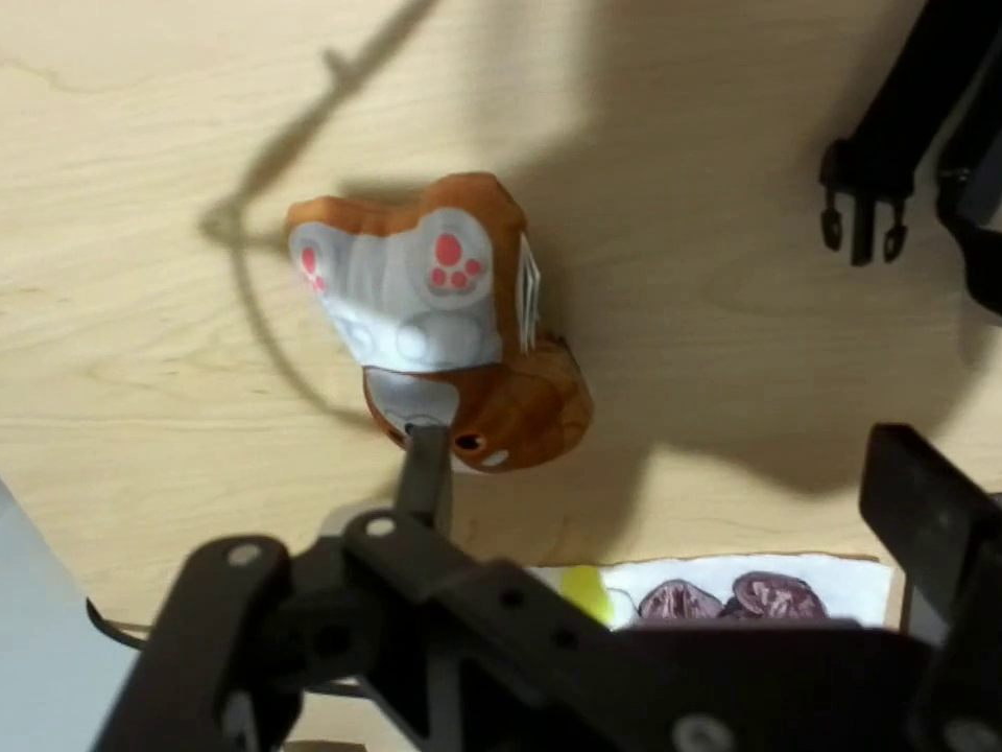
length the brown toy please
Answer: Approximately 4.2 inches.
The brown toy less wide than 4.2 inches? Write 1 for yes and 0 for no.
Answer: 1
